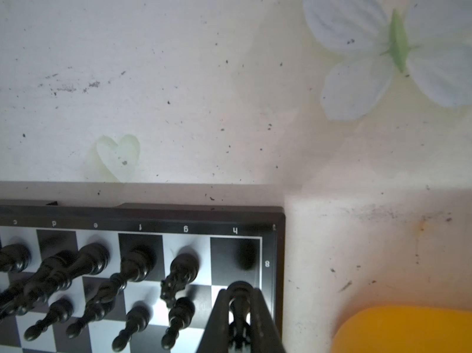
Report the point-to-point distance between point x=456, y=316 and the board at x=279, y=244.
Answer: 4.4 inches
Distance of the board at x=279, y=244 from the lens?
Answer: 4.7 inches
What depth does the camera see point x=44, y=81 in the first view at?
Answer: 5.8 inches
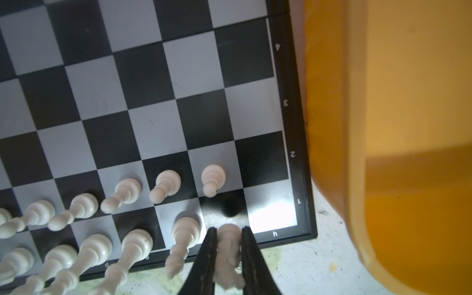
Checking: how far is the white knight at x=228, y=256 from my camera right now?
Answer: 3.3 inches
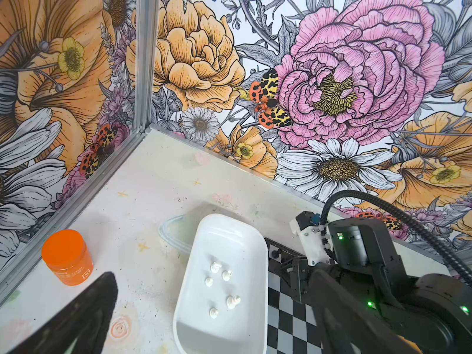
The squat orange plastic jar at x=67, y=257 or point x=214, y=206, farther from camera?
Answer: point x=214, y=206
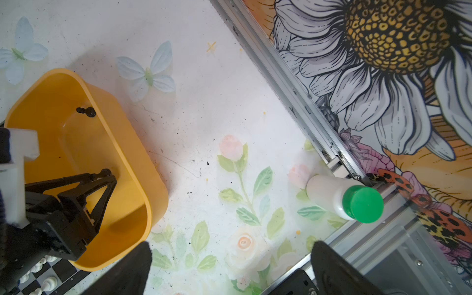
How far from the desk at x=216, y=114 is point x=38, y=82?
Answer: 9.8 inches
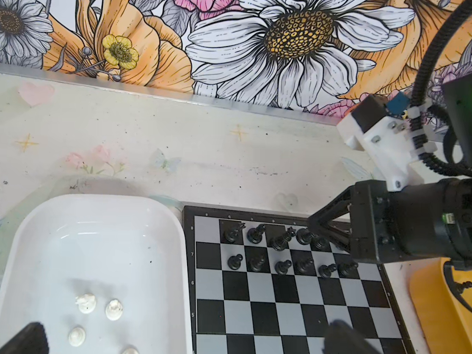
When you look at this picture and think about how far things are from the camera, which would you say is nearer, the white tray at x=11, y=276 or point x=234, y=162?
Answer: the white tray at x=11, y=276
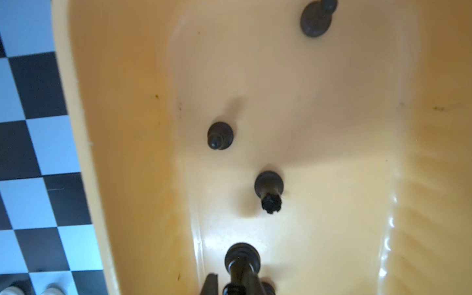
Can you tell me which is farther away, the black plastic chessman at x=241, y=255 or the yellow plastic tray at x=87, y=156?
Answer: the black plastic chessman
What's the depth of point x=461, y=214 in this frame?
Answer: 4.0 inches
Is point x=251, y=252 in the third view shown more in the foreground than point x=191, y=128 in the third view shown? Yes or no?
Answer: yes
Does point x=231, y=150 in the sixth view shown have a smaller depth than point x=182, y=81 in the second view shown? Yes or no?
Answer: no
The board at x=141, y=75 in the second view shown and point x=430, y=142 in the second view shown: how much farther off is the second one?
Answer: 1.0 inches
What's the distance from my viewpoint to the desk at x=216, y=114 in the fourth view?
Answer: 11.8 inches
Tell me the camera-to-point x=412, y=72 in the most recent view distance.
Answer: 4.8 inches
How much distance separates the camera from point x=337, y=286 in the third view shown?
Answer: 3.4 inches
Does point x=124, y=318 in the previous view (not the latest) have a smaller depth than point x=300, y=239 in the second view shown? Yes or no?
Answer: no
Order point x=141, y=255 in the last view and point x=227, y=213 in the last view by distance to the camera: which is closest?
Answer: point x=141, y=255 in the last view
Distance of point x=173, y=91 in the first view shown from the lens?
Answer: 5.3 inches
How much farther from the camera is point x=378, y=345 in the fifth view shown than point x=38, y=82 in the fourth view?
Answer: 5.7 inches
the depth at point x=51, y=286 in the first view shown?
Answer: 4.1 inches
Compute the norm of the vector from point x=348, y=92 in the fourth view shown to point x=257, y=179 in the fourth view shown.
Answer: 7.8 inches
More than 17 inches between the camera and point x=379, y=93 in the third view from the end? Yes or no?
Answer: no
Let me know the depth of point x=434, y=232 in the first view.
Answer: 4.8 inches
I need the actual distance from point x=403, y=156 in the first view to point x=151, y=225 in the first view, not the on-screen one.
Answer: 6.5 inches
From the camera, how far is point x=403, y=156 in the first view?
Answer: 4.7 inches
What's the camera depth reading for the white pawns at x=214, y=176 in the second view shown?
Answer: 4.2 inches
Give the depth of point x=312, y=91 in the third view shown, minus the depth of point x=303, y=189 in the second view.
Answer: 15.8 inches
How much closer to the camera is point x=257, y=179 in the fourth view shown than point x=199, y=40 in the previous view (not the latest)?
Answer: 6.4 inches
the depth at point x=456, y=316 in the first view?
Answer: 4.4 inches
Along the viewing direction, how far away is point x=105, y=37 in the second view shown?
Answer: 3.8 inches
